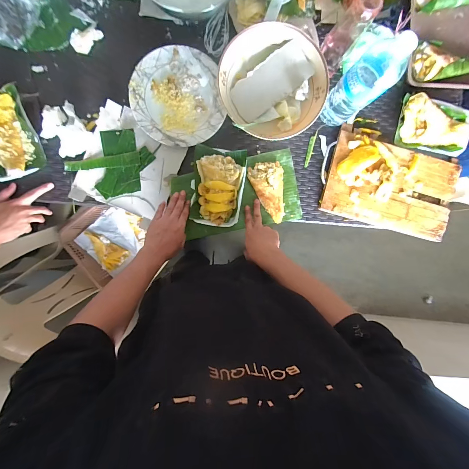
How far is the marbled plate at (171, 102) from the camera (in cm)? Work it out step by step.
Edge pixels: (175, 44), (175, 146)
Real size ≈ 24.2 cm
Size in the image = 146 - 44 = 102 px
Focal length ≈ 250 px
Depth = focal length × real size / size in the image = 250 × 24.2 / 102 = 59.3 cm
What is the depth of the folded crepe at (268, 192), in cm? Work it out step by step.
Edge pixels: (275, 161), (277, 223)
Real size ≈ 15.5 cm
Size in the image = √((277 - 275)² + (223 - 161)²) = 62 px
Depth = focal length × real size / size in the image = 250 × 15.5 / 62 = 62.5 cm
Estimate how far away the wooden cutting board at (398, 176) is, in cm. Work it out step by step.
Edge pixels: (328, 172), (449, 212)
Real size ≈ 32.8 cm
Size in the image = √((449 - 328)² + (212 - 172)²) = 127 px
Depth = focal length × real size / size in the image = 250 × 32.8 / 127 = 64.6 cm
